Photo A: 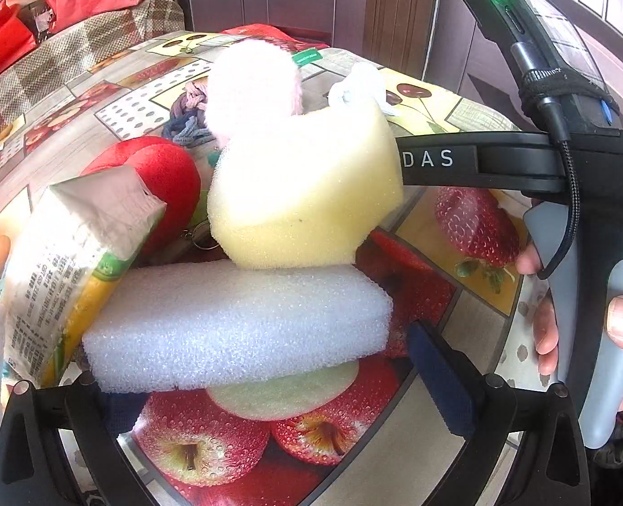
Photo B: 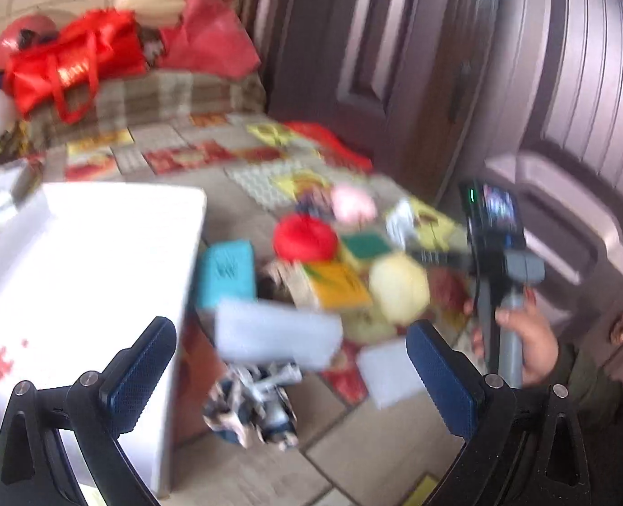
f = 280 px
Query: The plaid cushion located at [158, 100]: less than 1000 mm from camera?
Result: yes
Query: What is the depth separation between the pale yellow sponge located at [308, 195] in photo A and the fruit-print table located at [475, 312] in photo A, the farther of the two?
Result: 37 mm
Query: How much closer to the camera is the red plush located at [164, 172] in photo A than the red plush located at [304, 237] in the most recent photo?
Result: 168 mm
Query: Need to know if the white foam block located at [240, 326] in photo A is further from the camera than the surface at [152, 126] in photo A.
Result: no
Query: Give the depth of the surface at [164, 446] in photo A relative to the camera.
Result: 80 mm
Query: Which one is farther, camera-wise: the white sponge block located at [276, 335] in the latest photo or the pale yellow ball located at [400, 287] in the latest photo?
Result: the pale yellow ball
